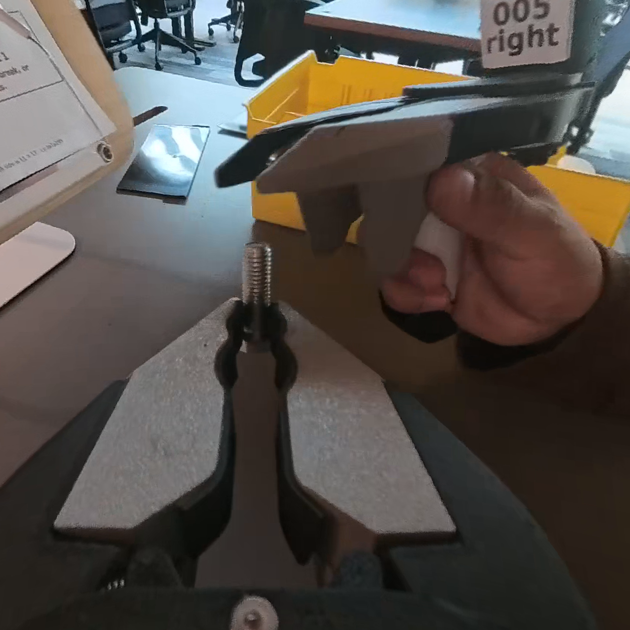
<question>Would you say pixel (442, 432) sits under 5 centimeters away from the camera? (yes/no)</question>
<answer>no</answer>
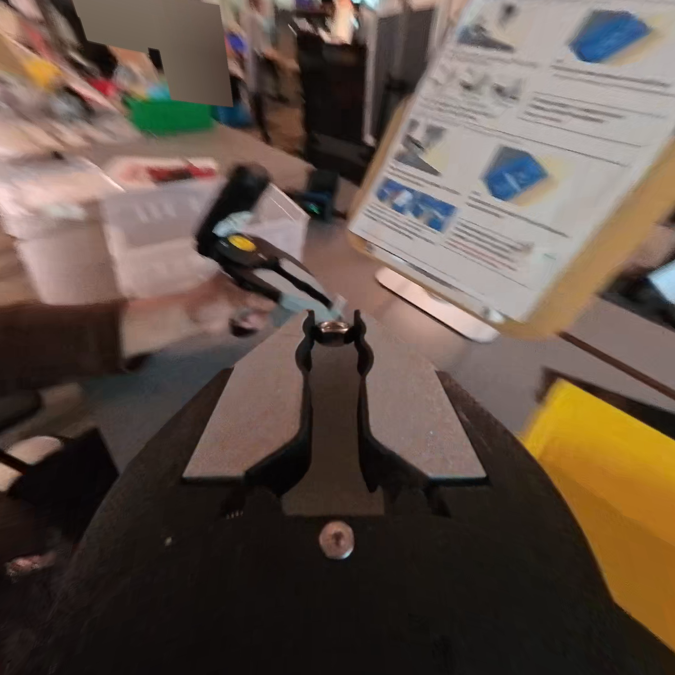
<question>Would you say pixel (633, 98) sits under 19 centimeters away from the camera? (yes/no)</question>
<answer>no</answer>
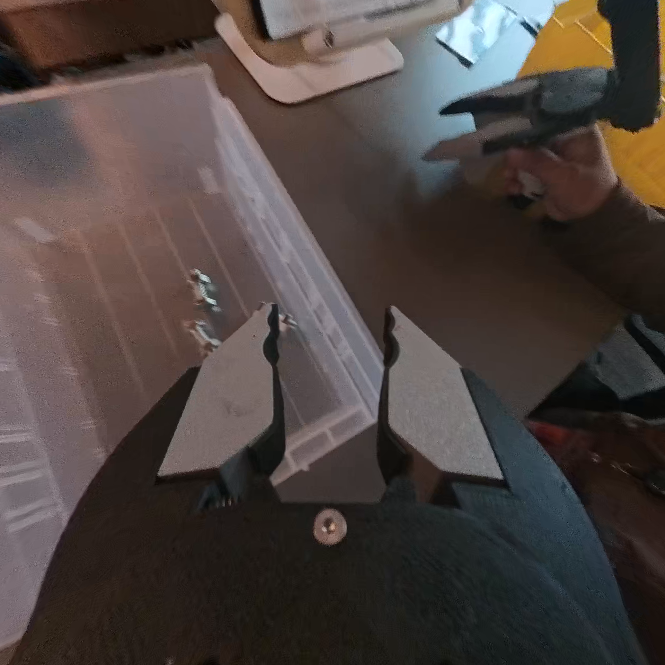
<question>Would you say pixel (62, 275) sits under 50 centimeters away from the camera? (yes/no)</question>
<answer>yes</answer>
